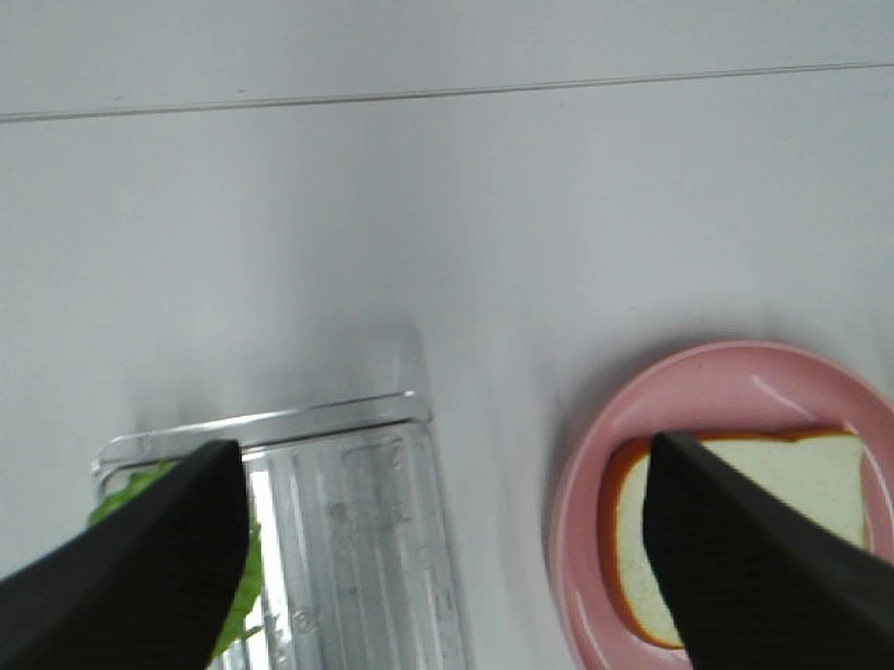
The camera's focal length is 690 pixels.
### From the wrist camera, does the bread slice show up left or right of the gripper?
Easy: right.

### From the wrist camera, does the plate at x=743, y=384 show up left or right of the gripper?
Easy: right.

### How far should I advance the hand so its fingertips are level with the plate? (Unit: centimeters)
21.7 cm more.

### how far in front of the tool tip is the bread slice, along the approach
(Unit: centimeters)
Close to 18.6 cm.

